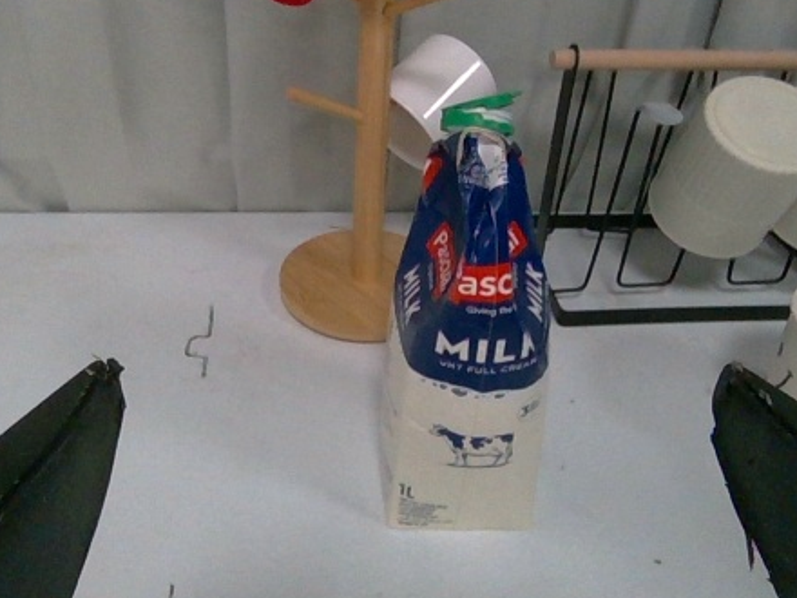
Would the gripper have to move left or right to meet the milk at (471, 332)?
right
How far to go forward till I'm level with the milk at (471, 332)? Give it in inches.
5.7 inches
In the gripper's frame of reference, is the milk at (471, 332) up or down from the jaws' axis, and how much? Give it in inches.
4.4 inches down
